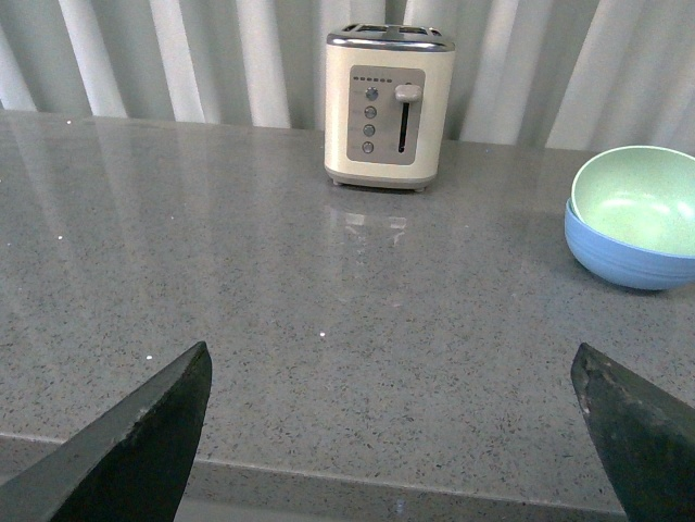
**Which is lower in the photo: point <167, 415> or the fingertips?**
Point <167, 415>.

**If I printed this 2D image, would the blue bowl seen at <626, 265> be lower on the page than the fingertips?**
No.

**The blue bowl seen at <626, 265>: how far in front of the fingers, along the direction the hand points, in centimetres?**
24.5 centimetres.

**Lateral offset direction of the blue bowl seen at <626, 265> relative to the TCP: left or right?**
Right.

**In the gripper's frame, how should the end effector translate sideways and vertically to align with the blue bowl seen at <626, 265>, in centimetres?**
Right: 23.3 centimetres and down: 11.5 centimetres.

